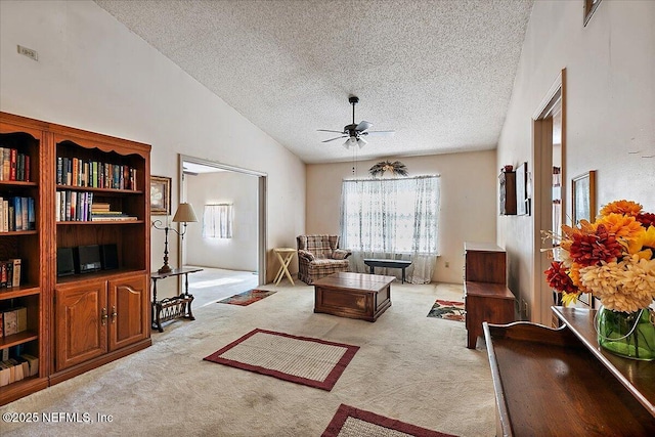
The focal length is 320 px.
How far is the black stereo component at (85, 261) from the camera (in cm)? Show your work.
Edges: (87, 245), (87, 273)
Actual span ≈ 26.4 cm
Apparent span = 273 - 245 = 28 px
Depth = focal length · actual span / apparent span = 320 · 26.4 / 28 = 301.7 cm
